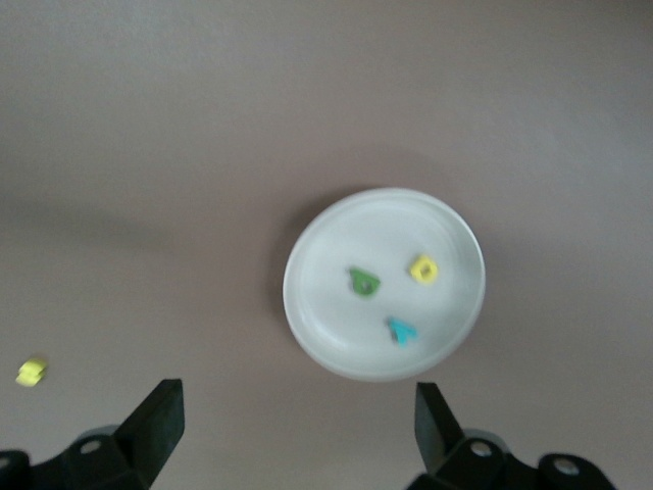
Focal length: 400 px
[INFO] the surface at <339, 392> depth estimate: 44 centimeters
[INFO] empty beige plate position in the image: empty beige plate not found
[INFO] the surface at <178, 321> to the surface at <187, 355> dist: 4 centimeters
[INFO] beige plate pixel: <327, 337>
